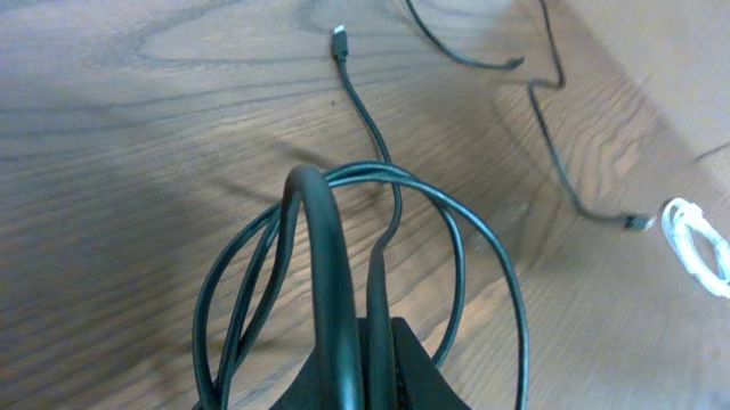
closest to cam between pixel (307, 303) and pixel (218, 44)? pixel (307, 303)
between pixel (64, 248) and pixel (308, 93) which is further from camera pixel (308, 93)
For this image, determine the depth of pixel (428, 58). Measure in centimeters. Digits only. 34.9
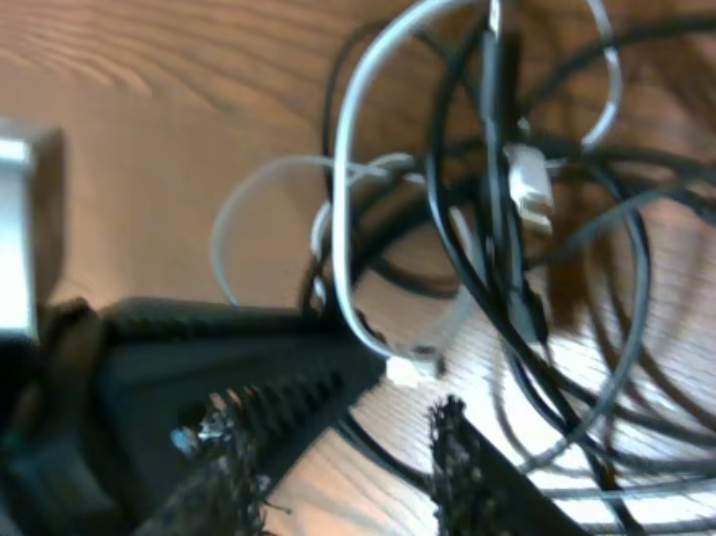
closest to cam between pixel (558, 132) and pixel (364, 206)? pixel (558, 132)
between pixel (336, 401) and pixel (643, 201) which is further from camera pixel (643, 201)
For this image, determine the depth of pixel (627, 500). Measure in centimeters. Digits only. 19.9
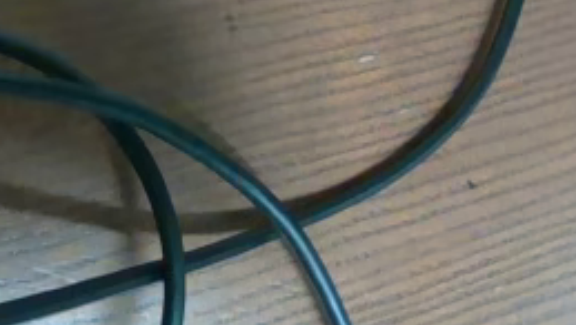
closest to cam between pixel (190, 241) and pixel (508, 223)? pixel (190, 241)
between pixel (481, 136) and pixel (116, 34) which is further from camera pixel (481, 136)
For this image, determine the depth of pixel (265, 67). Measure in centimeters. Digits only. 18.1
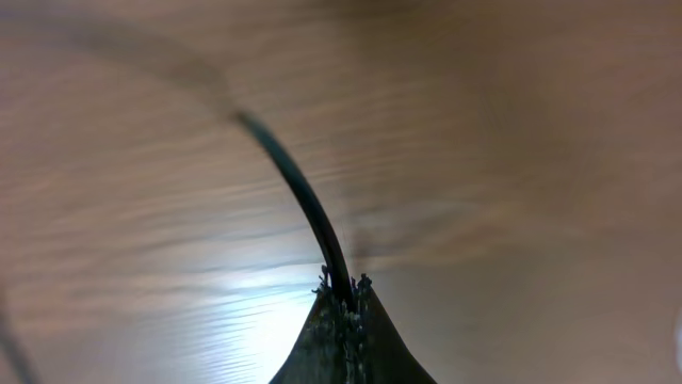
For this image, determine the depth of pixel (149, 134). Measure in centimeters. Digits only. 24.0
